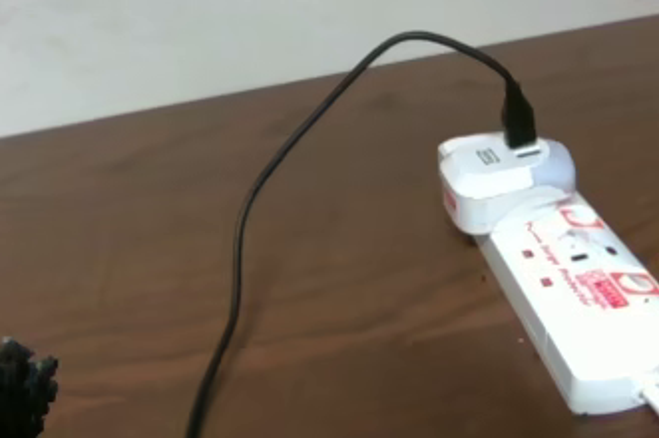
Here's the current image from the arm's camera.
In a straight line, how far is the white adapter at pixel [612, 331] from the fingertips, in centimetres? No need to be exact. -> 22cm.
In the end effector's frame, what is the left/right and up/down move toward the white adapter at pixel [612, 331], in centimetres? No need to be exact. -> 12cm to the right, 11cm down.
